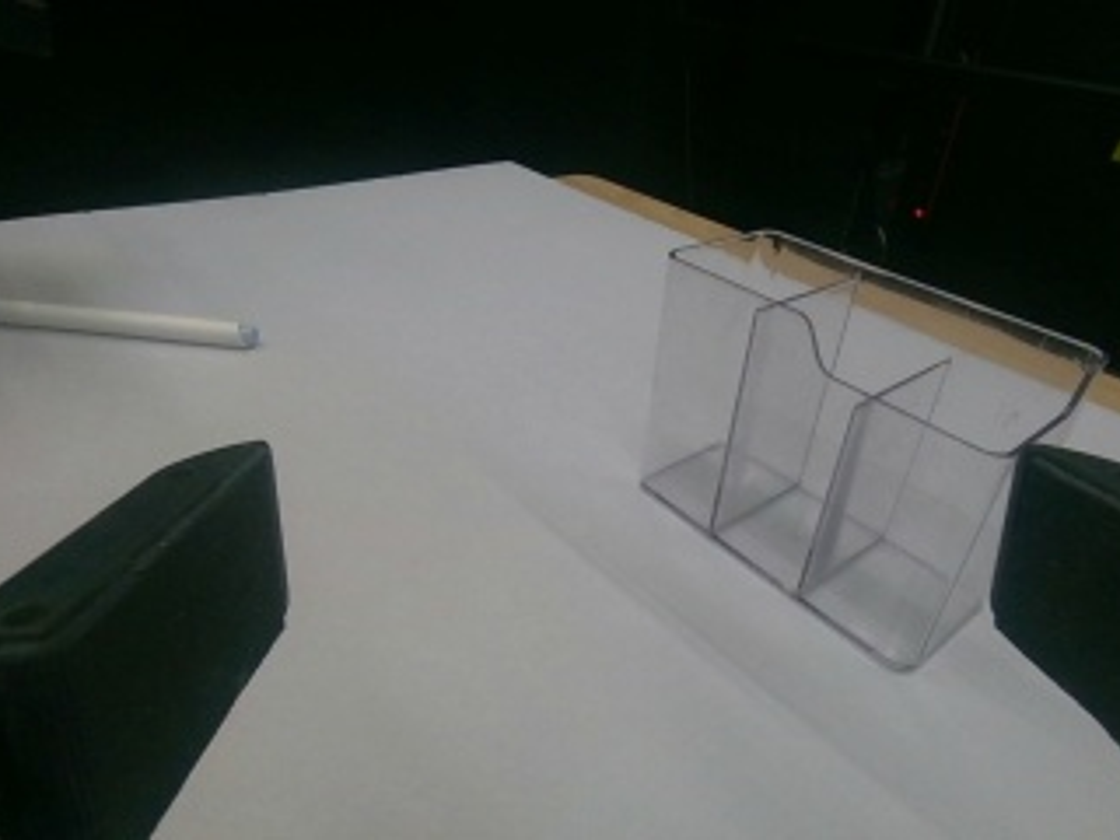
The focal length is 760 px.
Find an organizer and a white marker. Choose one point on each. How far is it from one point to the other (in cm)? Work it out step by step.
Organizer: pixel (859, 393), depth ≈ 21.7 cm
White marker: pixel (12, 313), depth ≈ 39.4 cm
Difference across the image ≈ 37.3 cm
Depth difference = 39.4 - 21.7 = 17.7 cm
Straight-line distance = √(difference across the image² + depth difference²) = √(37.3² + 17.7²) = 41.3 cm
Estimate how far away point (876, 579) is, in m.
0.237
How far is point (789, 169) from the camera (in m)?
1.668
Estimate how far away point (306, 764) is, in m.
0.203
